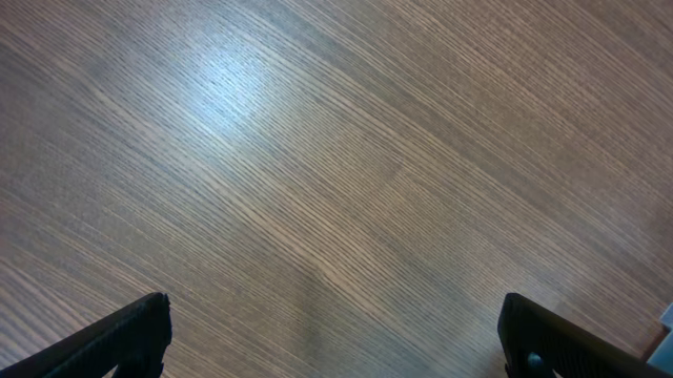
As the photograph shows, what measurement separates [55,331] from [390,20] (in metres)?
0.324

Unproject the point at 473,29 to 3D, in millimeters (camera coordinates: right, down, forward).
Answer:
(99, -117, 246)

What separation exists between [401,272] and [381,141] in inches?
3.83

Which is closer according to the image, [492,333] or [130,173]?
[130,173]

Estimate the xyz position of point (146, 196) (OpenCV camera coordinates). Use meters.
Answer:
(-0.134, 0.005, 0.238)

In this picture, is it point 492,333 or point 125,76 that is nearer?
point 125,76

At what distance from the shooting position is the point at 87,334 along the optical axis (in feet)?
0.225

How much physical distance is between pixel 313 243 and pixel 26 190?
0.661 feet

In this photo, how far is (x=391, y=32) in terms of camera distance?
24.3 cm

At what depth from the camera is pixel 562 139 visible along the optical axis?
25.4cm

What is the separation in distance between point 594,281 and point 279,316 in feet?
0.794

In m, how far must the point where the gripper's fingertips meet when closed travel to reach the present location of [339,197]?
0.153

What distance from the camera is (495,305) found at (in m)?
0.257

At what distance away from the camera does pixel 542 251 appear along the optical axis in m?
0.257

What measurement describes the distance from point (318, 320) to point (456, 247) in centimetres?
11.6

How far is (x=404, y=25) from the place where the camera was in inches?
9.59

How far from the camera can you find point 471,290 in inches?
10.04

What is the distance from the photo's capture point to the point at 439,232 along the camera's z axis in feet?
0.825

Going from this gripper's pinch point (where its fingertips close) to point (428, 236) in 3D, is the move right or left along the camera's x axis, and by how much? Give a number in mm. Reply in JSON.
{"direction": "right", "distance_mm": 68}

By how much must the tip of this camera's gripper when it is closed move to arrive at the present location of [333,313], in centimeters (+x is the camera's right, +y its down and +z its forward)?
(-0.2, 5.7, 15.4)

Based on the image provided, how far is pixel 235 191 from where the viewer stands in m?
0.241

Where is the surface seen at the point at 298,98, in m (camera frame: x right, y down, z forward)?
(-0.028, -0.065, 0.241)

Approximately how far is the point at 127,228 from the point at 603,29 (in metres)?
0.376

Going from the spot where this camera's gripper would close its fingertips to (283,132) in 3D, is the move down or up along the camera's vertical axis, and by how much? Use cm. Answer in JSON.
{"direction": "up", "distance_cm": 7.4}
